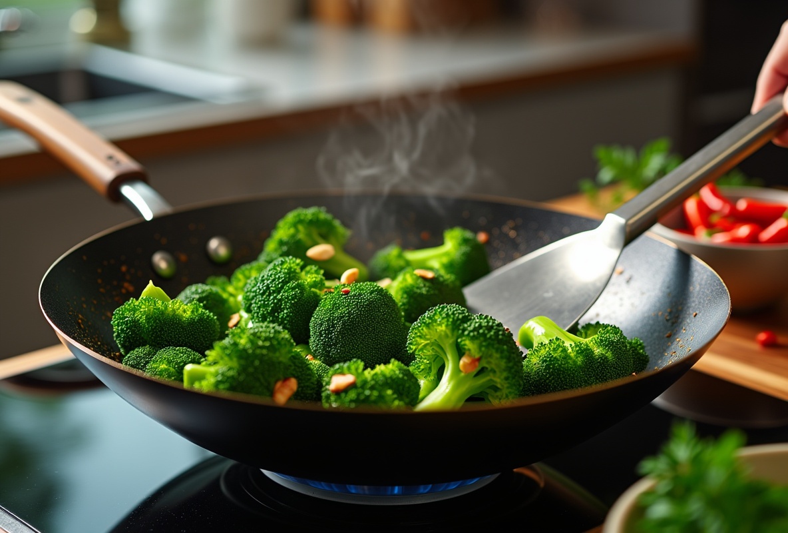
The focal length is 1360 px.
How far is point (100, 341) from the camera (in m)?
0.668
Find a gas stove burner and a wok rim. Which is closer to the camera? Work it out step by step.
Gas stove burner: pixel (380, 491), depth ≈ 60.0 cm
Wok rim: pixel (365, 412), depth ≈ 51.5 cm
Compare the depths: 51.5 < 60.0
Closer to the camera: wok rim
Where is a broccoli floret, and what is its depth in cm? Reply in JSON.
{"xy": [255, 365], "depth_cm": 55.6}
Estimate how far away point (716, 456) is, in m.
0.442
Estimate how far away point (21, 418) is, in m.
0.691
